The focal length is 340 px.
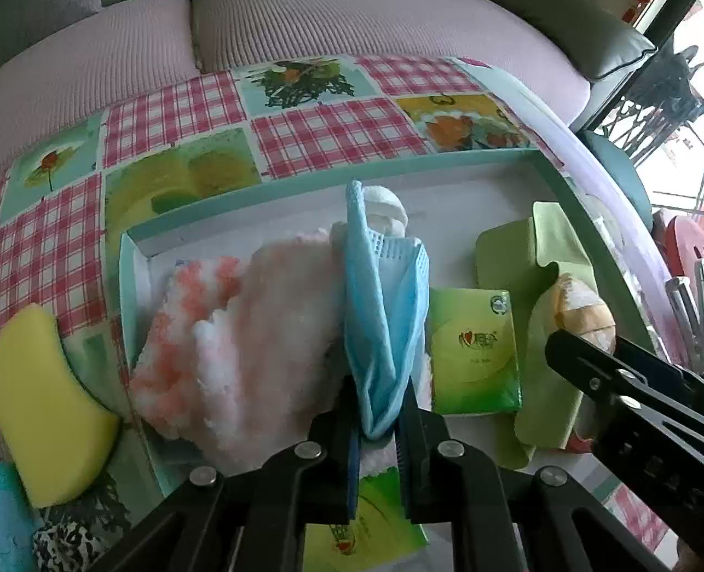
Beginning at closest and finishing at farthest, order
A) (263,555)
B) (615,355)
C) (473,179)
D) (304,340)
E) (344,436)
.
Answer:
(263,555)
(344,436)
(304,340)
(615,355)
(473,179)

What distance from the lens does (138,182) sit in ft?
0.643

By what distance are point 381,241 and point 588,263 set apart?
0.154 meters

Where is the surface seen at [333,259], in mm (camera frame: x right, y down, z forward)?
(-6, -9, 116)

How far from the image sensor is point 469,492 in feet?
0.191

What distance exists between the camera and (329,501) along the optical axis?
0.065 m

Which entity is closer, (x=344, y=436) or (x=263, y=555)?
(x=263, y=555)

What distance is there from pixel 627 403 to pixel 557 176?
0.669 ft

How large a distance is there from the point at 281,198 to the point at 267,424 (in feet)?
0.407

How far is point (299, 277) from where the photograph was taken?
0.115 metres

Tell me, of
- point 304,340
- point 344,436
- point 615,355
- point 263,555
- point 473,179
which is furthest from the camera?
point 473,179

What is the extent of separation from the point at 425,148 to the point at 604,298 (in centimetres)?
18.1

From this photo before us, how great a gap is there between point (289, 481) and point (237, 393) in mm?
42

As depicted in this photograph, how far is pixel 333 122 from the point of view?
0.798ft

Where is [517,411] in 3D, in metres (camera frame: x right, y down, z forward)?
(0.086, 0.066, 0.152)

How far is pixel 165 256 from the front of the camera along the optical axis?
17.1cm

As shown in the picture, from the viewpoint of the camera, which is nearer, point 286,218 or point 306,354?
point 306,354

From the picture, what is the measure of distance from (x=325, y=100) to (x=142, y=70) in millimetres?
248

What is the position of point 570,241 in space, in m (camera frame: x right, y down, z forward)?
(0.144, -0.031, 0.188)

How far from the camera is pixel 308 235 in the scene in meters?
0.125

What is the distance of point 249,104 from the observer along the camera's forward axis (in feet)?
0.791

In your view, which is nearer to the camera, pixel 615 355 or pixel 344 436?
pixel 344 436

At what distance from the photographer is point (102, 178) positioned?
0.193m
